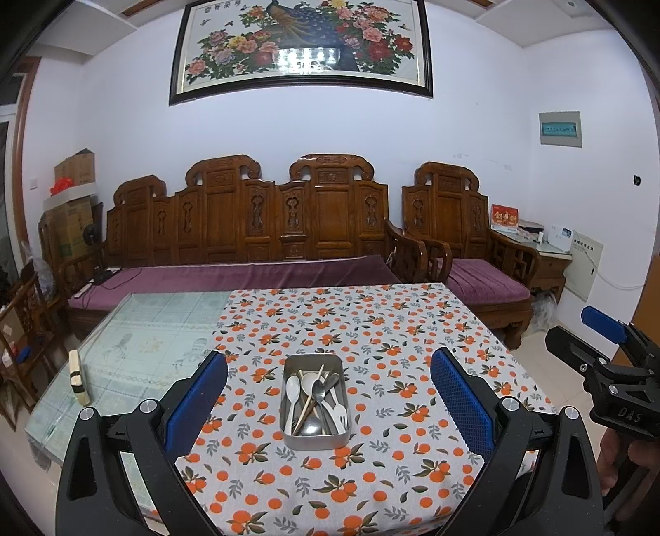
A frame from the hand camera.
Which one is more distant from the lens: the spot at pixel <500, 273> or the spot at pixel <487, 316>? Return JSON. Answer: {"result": "spot at pixel <500, 273>"}
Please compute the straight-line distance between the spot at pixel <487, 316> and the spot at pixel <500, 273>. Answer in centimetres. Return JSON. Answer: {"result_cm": 41.2}
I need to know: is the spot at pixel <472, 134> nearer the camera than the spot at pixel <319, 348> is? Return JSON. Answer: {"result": false}
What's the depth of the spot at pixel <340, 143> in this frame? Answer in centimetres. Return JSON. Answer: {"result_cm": 143.0}
